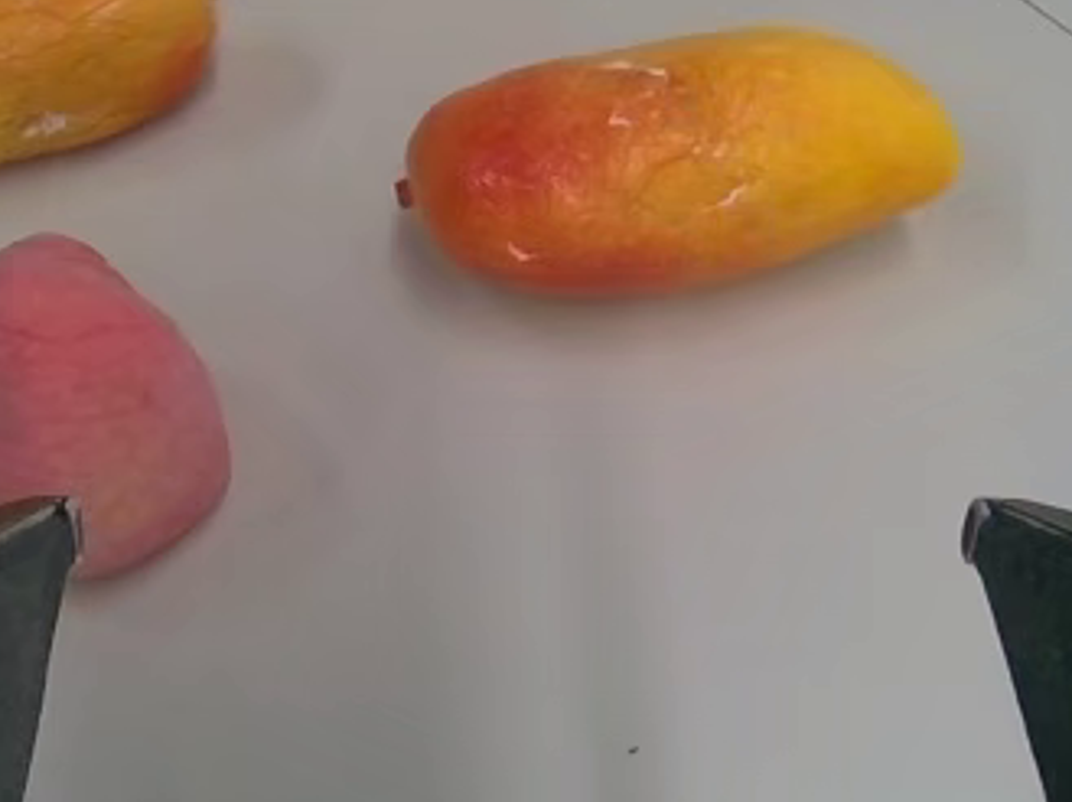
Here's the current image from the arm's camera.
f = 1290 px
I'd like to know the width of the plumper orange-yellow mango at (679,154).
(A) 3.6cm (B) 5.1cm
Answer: (B) 5.1cm
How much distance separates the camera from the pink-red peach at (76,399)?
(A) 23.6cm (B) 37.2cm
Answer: (A) 23.6cm
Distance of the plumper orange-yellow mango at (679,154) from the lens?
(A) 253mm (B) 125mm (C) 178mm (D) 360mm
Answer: (A) 253mm
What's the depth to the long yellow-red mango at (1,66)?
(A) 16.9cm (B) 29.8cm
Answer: (B) 29.8cm
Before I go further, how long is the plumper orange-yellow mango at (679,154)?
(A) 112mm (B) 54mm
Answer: (A) 112mm
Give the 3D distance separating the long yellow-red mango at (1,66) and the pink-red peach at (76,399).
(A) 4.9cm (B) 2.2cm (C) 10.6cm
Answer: (C) 10.6cm
